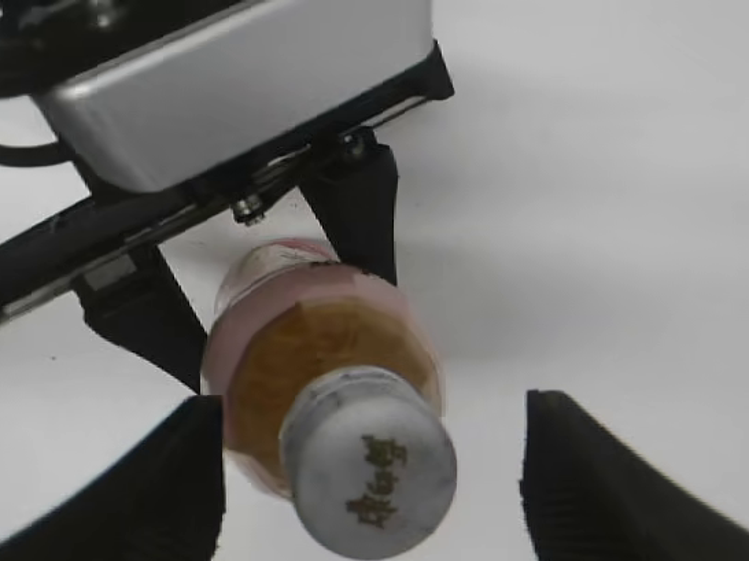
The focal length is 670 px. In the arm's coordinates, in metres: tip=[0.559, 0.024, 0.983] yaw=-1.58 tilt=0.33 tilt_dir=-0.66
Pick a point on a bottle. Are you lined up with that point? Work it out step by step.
Bottle: pixel (320, 362)
Where the gripper would land: (379, 445)
Error right in the picture ≈ -0.006 m
Error up in the picture ≈ 0.009 m
Picture right, in the arm's axes = (cos(yaw), sin(yaw)) = (cos(-1.58), sin(-1.58)) = (-0.009, -1.000)
Picture up, in the arm's axes = (-sin(yaw), cos(yaw)) = (1.000, -0.009)
Move = error right × picture right + error up × picture up = -0.006 × (-0.009, -1.000) + 0.009 × (1.000, -0.009) = (0.009, 0.006) m
Goal = tip + move = (0.559, 0.024) + (0.009, 0.006) = (0.568, 0.030) m
Distance to move = √(0.009² + 0.006²) = 0.011 m
Lined up (within 0.02 m)? 0.011 < 0.02, so yes
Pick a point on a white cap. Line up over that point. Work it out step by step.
White cap: pixel (369, 456)
Where the gripper would land: (379, 445)
Error right in the picture ≈ -0.003 m
Error up in the picture ≈ 0.002 m
Picture right, in the arm's axes = (cos(yaw), sin(yaw)) = (cos(-1.58), sin(-1.58)) = (-0.009, -1.000)
Picture up, in the arm's axes = (-sin(yaw), cos(yaw)) = (1.000, -0.009)
Move = error right × picture right + error up × picture up = -0.003 × (-0.009, -1.000) + 0.002 × (1.000, -0.009) = (0.002, 0.003) m
Goal = tip + move = (0.559, 0.024) + (0.002, 0.003) = (0.561, 0.027) m
Distance to move = √(0.002² + 0.003²) = 0.004 m
Already lined up (within 0.02 m)? 0.004 < 0.02, so yes
